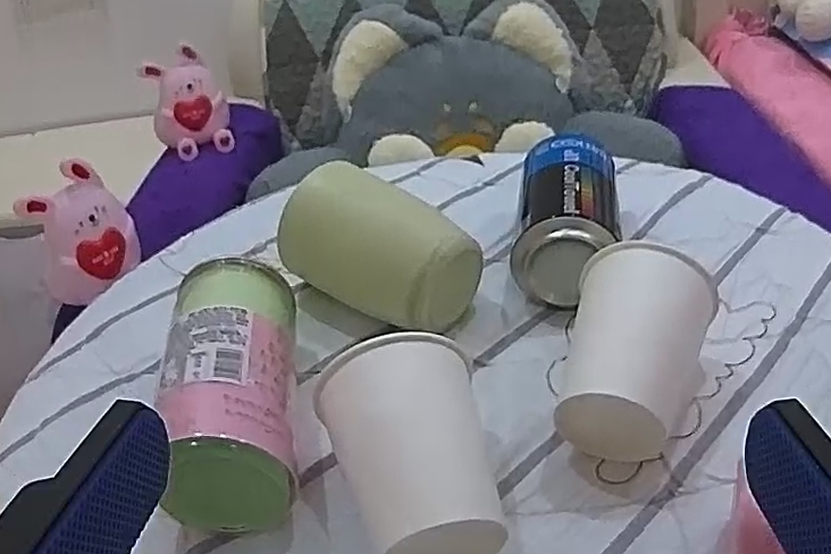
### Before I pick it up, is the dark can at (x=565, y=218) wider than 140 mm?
No

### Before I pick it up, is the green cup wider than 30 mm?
Yes

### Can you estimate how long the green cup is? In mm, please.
About 120 mm

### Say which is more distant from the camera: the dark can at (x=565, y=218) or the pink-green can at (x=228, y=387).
The dark can

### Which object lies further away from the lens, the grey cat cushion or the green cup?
The grey cat cushion

